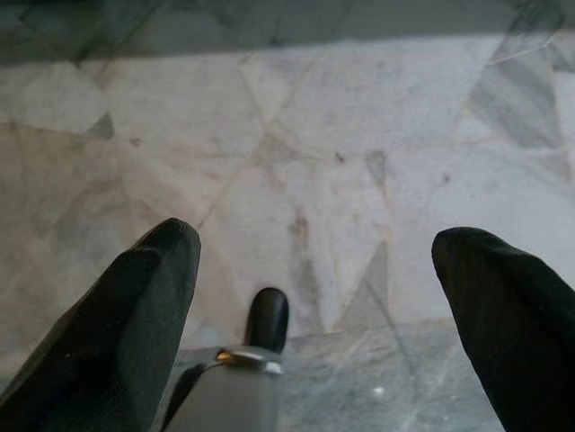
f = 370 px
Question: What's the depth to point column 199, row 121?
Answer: 69.3 cm.

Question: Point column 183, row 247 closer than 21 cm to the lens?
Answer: Yes.

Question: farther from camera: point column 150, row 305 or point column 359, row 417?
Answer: Point column 359, row 417.

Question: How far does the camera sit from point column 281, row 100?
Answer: 69.5 cm.

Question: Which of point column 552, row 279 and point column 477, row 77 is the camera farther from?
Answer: Point column 477, row 77.

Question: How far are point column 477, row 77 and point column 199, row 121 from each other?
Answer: 54.0 cm.

